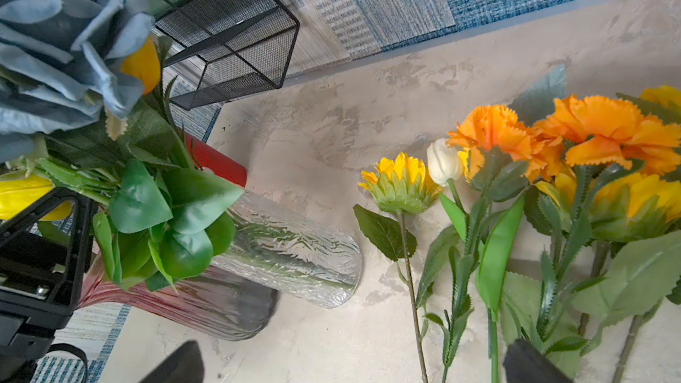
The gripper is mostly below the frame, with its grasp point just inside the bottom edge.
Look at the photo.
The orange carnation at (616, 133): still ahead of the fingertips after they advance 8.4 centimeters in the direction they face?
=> yes
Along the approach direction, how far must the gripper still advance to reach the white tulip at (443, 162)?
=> approximately 22.8 centimeters
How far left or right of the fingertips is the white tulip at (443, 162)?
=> right by 8.5 centimeters
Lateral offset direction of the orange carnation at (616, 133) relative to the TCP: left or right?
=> right
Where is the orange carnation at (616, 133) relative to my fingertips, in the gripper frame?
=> right by 15.4 centimeters, up by 2.5 centimeters, forward by 12.2 centimeters
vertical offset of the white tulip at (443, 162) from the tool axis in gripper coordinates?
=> down by 3.8 centimeters
